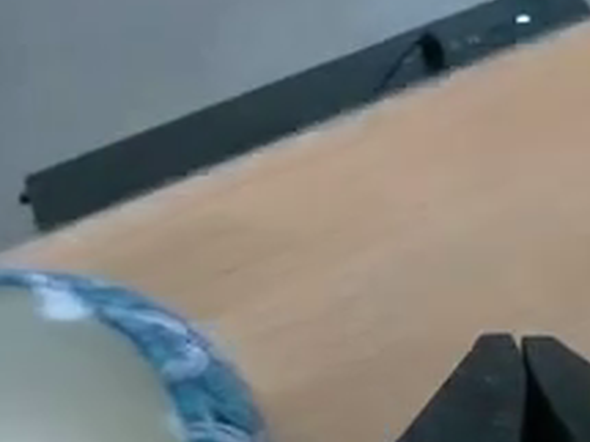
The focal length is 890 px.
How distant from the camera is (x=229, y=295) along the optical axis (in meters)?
0.139

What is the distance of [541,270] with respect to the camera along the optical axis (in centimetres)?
12.9

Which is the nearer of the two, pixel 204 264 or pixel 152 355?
pixel 152 355

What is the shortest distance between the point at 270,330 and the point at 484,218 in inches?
1.44

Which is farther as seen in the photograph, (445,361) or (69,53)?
(69,53)

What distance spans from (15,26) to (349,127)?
1.305m

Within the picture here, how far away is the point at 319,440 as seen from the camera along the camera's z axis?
0.425ft

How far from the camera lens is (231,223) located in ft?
0.465

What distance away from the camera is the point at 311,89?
2.308 ft

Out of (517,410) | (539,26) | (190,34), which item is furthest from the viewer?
(190,34)

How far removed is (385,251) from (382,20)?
113.6 cm

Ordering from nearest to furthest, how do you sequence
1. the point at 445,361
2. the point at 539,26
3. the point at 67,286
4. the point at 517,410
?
the point at 517,410
the point at 67,286
the point at 445,361
the point at 539,26

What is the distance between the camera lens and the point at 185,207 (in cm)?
14.4

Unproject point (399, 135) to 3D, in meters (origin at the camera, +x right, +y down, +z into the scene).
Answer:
(0.017, -0.013, 0.140)

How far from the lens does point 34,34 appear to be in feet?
4.413

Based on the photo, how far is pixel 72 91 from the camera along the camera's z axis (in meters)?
1.304

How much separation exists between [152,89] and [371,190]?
1.170 metres

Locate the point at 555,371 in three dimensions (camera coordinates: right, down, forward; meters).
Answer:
(0.027, 0.016, 0.090)

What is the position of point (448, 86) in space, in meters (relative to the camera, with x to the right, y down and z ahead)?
(0.025, -0.021, 0.140)

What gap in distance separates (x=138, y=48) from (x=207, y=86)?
12.1 cm

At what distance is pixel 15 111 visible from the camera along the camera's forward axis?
4.315 feet
